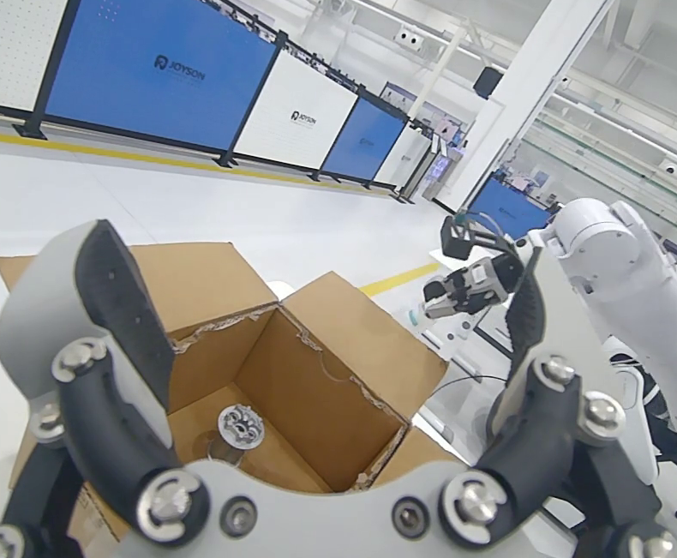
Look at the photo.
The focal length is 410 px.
1. distance from camera to pixel (152, 218) in feet? Tell me briefly.
7.0 ft from the camera.
2. From where this photo was taken, how far away is pixel (495, 157) in feet? Tell me briefly.
Roughly 21.7 ft.
3. How far off is pixel (406, 227) from whoever took this picture in feet? Tell me briefly.
16.3 ft from the camera.
